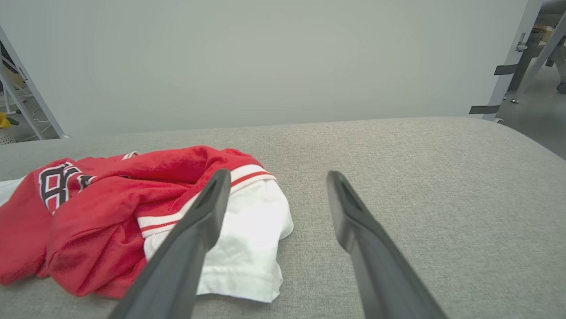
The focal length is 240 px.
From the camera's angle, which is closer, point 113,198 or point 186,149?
point 113,198

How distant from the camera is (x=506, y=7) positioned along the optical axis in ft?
1.476

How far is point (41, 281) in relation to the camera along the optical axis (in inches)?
7.26

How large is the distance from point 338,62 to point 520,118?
3.945ft

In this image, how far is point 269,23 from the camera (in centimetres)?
49.1

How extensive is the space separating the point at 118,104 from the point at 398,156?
0.689 meters

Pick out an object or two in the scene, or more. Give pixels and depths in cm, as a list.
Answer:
- pale basket [3, 137]: 107.2 cm

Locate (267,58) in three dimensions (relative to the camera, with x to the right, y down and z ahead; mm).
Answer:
(-34, -226, 533)

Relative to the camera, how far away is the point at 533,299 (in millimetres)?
164

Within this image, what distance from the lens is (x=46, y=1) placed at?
0.484 metres

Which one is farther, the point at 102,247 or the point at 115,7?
the point at 115,7

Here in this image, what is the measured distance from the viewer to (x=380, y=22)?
48.0cm

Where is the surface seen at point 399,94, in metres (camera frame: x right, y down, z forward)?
(0.267, -0.149, 0.564)

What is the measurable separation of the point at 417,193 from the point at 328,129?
17.5cm

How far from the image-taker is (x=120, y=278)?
0.556 feet

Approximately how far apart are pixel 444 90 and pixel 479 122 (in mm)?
184

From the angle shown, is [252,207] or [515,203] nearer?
[252,207]

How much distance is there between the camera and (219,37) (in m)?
0.514
